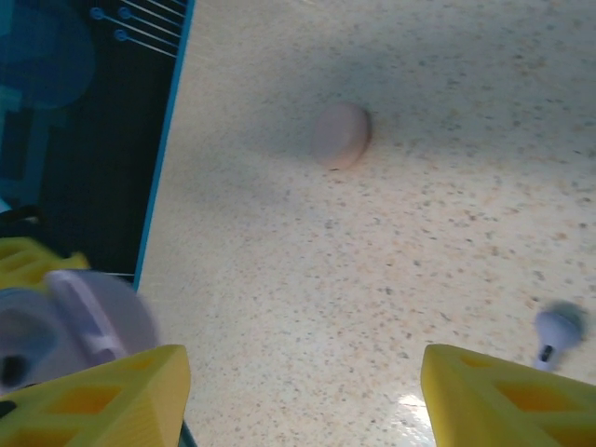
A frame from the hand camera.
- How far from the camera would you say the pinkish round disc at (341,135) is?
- roughly 10 in
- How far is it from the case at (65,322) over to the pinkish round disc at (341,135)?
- roughly 8 in
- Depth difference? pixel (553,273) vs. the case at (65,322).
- roughly 2 in
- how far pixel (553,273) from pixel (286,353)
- roughly 8 in
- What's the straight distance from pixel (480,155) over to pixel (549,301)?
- roughly 3 in
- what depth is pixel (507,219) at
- roughly 7 in
